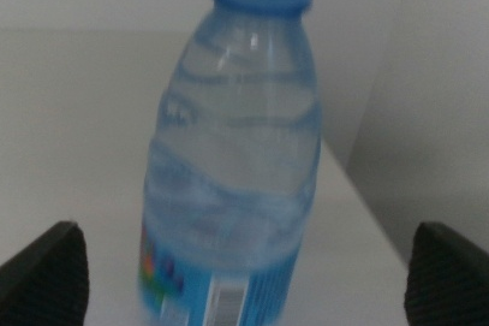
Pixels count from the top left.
claw alignment to the bottle:
0.01 metres to the left and 0.05 metres down
forward gap from the fingertips along the tool axis to the bottle:
0.06 metres
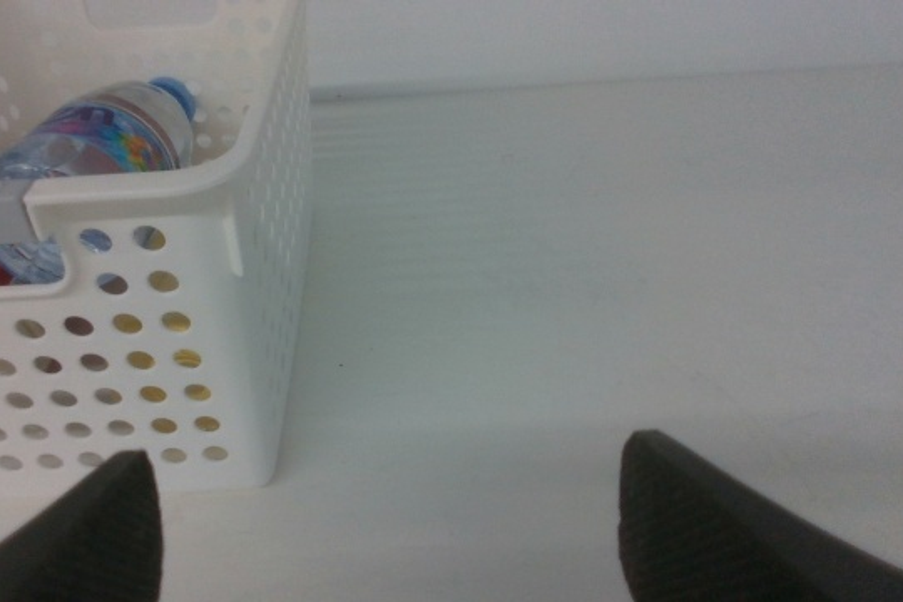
claw alignment to the blue cap:
0.12 metres to the left and 0.03 metres up
forward gap from the fingertips along the tool axis to the bottle:
0.24 metres
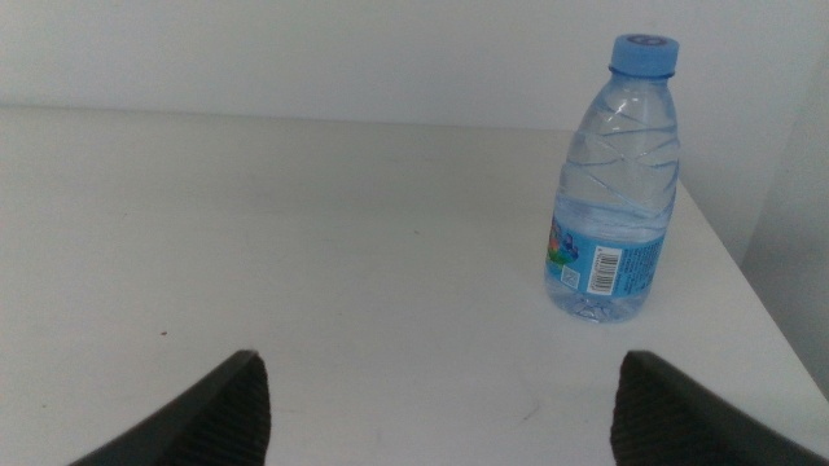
claw alignment to the blue cap:
0.11 metres to the right and 0.05 metres up
forward gap from the fingertips along the tool axis to the blue cap:
0.20 metres
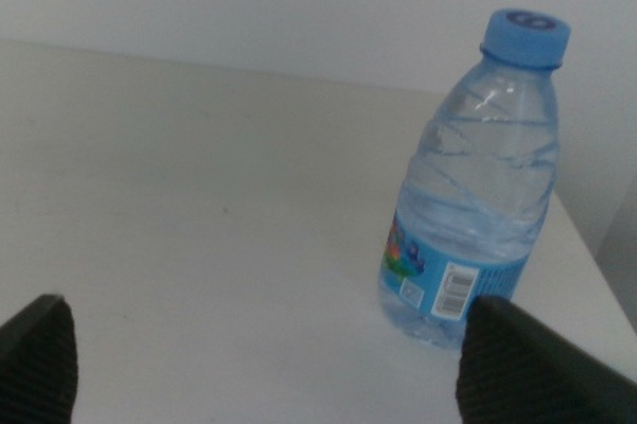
claw alignment to the blue cap:
0.11 metres to the right and 0.03 metres up
forward gap from the fingertips along the tool axis to the blue cap:
0.16 metres
